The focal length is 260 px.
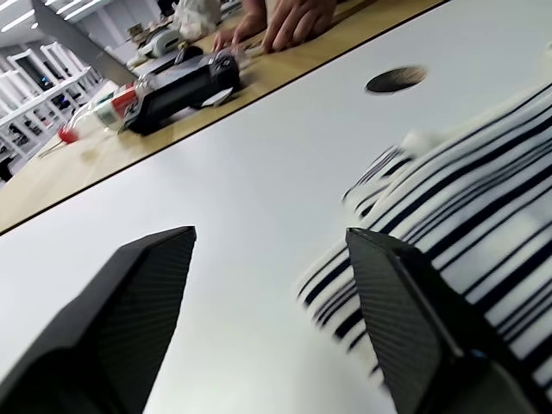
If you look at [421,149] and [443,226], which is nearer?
[443,226]

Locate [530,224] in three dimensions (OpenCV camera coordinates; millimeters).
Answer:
(99, 1, 101)

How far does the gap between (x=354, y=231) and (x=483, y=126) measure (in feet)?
0.368

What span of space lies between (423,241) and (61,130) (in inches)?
26.15

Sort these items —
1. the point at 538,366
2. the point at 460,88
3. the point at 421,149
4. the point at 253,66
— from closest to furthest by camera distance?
the point at 538,366 → the point at 421,149 → the point at 460,88 → the point at 253,66

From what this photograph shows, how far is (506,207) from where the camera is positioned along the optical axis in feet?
0.356

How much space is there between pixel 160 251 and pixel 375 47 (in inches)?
13.72

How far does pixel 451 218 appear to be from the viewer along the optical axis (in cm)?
11.5

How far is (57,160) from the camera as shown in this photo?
54.1 centimetres

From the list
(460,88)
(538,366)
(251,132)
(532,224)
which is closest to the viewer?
(538,366)

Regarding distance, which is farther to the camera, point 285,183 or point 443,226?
point 285,183

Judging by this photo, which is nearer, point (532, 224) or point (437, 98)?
point (532, 224)

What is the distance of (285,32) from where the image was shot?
1.514 ft

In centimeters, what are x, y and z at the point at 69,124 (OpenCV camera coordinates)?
(-41.9, -19.5, 53.0)

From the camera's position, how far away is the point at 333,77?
296 mm

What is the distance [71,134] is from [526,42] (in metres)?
0.670

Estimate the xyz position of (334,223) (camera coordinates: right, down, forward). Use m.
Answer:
(0.033, 0.002, 0.150)

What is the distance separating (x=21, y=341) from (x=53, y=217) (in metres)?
0.191

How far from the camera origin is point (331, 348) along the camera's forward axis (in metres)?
0.107

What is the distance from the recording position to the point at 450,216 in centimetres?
11.5

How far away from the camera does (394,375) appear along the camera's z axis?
0.066 m

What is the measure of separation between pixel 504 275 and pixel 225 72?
414 millimetres

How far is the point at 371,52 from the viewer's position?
0.303m
